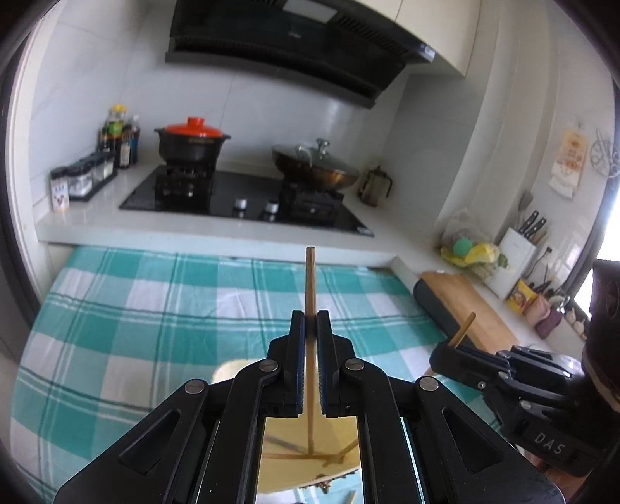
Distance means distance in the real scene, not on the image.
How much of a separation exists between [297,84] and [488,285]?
1129 mm

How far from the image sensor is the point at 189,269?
1.503 feet

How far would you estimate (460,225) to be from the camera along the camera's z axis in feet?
2.519

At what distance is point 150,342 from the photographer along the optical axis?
0.296 m

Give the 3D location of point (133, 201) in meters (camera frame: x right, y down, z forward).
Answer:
(-0.459, -0.146, 0.497)

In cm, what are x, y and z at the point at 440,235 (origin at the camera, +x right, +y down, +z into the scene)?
(52.3, -8.5, 84.5)

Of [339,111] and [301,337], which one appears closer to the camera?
[301,337]

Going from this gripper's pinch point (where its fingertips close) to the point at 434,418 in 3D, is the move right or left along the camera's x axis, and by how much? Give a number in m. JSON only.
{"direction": "right", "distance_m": 0.036}

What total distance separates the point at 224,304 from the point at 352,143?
0.964m

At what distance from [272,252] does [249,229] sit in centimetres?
8.0

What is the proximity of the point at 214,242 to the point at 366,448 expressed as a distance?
1.667ft

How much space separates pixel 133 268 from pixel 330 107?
0.982 meters

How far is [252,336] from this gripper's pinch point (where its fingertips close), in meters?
0.285

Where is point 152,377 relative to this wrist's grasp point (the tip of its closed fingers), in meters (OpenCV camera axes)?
(-0.218, 0.134, 0.122)

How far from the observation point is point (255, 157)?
3.165 ft

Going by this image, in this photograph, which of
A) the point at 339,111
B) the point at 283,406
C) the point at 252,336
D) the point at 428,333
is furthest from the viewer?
the point at 339,111

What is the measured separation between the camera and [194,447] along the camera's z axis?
4.4 cm

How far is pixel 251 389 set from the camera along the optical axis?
0.216 ft

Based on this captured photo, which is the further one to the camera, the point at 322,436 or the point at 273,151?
the point at 273,151

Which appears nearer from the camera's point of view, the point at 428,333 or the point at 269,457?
the point at 269,457

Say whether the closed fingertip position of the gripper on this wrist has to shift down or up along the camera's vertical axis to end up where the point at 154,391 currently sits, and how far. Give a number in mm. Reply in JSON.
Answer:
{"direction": "down", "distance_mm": 147}

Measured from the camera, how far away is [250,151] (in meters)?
0.943

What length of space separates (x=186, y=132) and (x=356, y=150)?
807 mm

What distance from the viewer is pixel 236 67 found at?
0.651 m

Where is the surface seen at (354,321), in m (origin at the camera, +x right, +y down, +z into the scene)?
(0.098, 0.137, 0.485)

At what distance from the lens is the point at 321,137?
994mm

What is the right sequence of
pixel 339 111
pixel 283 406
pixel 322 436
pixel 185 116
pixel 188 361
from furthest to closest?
pixel 339 111
pixel 185 116
pixel 188 361
pixel 322 436
pixel 283 406
